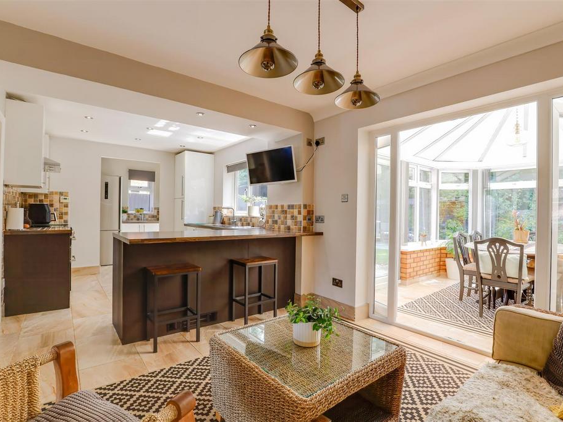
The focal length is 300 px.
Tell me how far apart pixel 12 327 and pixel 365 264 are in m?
3.80

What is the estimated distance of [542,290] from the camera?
2.27 m

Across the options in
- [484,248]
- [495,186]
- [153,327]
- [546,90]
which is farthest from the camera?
[495,186]

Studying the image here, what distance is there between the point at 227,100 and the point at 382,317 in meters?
2.93

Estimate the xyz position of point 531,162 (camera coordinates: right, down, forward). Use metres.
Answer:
(3.42, -0.67, 4.08)

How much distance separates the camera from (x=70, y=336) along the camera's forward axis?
9.47 ft

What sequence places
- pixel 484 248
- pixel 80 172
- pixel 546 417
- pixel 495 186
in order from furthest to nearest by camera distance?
1. pixel 80 172
2. pixel 495 186
3. pixel 484 248
4. pixel 546 417

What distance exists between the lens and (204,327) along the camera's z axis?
3.18 meters

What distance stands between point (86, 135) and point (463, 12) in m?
6.00

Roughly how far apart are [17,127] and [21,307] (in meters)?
2.07

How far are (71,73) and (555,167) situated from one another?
373cm

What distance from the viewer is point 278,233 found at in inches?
138

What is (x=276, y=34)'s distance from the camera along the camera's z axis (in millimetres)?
2252

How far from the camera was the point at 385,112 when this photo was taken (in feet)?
10.3

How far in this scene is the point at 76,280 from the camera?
4.99 m

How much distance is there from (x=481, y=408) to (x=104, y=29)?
3.10m

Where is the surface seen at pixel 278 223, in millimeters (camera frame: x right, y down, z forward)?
(-39, 179, 4204)

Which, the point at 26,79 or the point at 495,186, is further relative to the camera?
the point at 495,186

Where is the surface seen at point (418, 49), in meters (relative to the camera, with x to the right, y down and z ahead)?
(1.09, -1.28, 2.38)

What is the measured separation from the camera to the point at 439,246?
16.4ft

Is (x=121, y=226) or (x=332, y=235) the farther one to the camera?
(x=121, y=226)

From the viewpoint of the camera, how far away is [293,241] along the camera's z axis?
3.98m

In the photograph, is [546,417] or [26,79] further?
[26,79]
